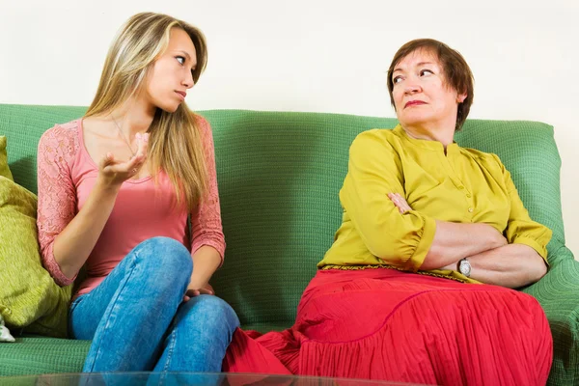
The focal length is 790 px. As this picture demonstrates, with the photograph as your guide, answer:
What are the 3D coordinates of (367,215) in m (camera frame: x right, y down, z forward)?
(0.18, 0.05, 1.85)

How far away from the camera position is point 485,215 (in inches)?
79.4

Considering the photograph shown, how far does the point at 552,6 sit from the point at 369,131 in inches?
38.3

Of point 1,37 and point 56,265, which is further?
point 1,37

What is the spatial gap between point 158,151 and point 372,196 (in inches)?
21.1

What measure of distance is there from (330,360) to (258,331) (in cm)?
47

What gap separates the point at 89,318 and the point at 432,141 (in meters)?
0.99

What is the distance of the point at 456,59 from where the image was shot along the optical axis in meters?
2.13

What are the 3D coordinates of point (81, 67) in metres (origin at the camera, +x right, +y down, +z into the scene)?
(-0.67, -0.41, 2.55)

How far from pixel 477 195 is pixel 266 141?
62cm

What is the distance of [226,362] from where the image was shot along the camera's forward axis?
1.57 metres

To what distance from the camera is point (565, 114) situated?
2637mm

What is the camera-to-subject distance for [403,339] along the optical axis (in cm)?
149

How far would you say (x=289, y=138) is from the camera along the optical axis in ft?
7.54

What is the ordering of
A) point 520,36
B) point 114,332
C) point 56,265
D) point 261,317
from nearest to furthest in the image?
1. point 114,332
2. point 56,265
3. point 261,317
4. point 520,36

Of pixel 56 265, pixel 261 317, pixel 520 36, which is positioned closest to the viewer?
pixel 56 265

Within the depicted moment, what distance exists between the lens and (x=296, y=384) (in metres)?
1.10

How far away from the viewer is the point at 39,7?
254 cm

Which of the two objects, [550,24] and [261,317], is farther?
[550,24]

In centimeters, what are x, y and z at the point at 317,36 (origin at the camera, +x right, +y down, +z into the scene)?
(9, -52, 260)

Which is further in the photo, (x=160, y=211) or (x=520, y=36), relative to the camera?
(x=520, y=36)

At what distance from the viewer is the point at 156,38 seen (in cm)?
193

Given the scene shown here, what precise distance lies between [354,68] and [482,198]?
754 mm
